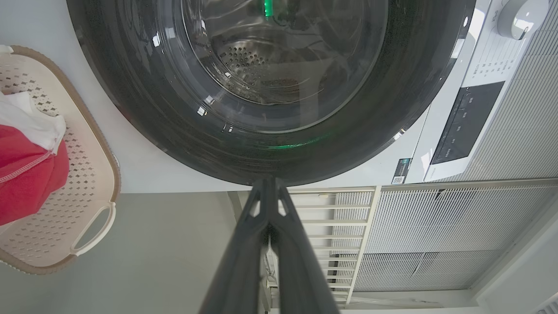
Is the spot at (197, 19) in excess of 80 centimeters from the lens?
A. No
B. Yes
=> A. No
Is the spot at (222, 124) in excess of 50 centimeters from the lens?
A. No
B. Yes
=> A. No
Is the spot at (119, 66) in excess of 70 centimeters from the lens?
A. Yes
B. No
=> B. No
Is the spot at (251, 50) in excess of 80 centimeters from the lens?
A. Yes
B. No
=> B. No
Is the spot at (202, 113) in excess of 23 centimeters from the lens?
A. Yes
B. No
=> A. Yes
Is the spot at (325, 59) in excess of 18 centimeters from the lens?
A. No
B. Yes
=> B. Yes
